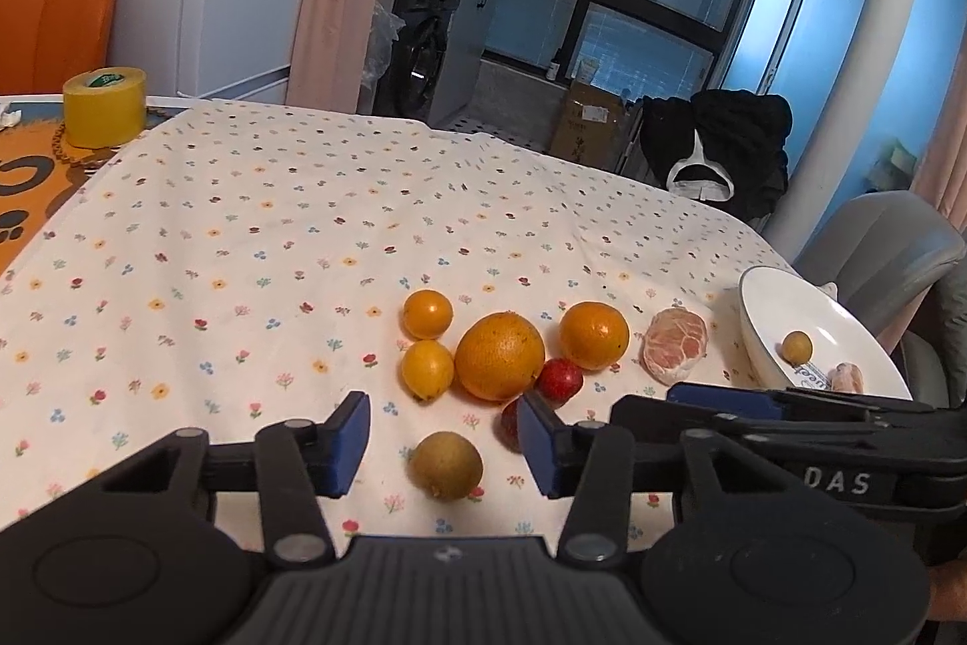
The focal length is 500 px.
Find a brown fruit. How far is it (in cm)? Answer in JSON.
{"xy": [446, 465], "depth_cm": 18.0}
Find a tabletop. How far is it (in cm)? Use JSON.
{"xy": [251, 240], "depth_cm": 28.4}
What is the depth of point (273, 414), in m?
0.199
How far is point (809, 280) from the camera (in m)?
1.086
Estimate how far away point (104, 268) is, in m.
0.225
